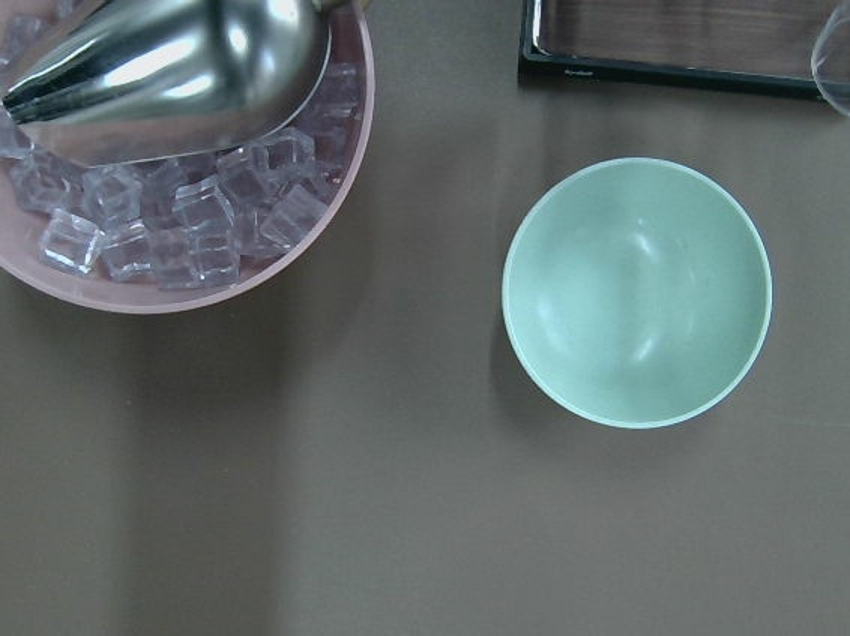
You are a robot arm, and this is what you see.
From this photo, how wide is the green bowl? 13.4 centimetres
